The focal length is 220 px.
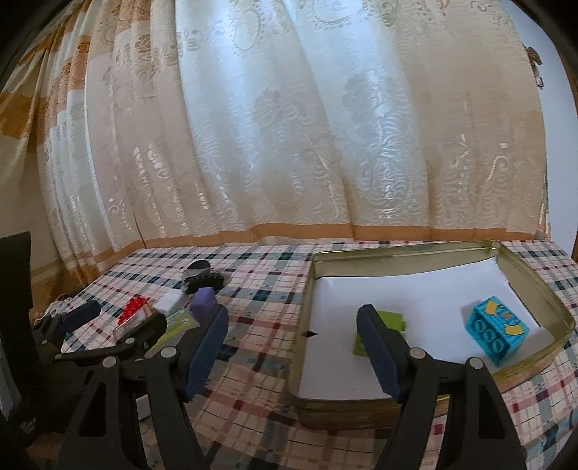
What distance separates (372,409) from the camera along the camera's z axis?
3.99 inches

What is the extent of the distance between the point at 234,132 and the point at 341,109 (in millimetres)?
212

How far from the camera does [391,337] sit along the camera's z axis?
3.15 inches

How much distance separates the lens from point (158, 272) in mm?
414

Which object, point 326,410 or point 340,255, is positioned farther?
point 340,255

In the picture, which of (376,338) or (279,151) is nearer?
(376,338)

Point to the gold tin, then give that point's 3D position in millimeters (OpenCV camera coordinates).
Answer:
(397, 253), at (138, 5, 267)

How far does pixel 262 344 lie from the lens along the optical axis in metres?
0.221

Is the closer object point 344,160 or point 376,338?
point 376,338

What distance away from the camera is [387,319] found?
17.4 centimetres

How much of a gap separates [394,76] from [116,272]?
2.436 feet

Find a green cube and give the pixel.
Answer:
(392, 321)

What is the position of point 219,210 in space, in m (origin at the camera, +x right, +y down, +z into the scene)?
(-0.152, -0.080, 0.446)

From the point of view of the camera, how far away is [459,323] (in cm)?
17.9

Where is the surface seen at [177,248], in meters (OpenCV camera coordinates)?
(-0.301, -0.002, 0.531)

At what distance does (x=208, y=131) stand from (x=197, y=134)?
2.3 centimetres

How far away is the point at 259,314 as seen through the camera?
266mm

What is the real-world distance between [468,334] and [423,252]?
12.9 centimetres

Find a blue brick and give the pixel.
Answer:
[496, 330]

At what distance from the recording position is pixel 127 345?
0.098 metres
